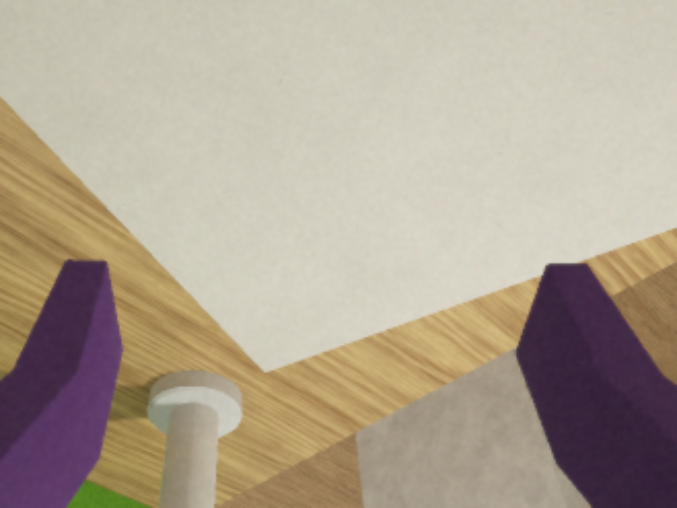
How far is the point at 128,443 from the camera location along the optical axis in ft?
2.34

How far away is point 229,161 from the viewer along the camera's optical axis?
1.541 feet

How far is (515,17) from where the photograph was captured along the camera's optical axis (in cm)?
41.4

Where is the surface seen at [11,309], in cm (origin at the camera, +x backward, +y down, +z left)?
(-55.8, 4.7, 28.0)

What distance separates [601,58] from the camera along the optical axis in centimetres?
44.0

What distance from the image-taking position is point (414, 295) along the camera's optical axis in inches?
22.92

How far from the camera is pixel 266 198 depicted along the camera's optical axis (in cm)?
49.6

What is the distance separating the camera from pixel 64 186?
18.59 inches

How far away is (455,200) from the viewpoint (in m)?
0.51

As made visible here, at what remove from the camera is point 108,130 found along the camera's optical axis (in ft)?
1.45
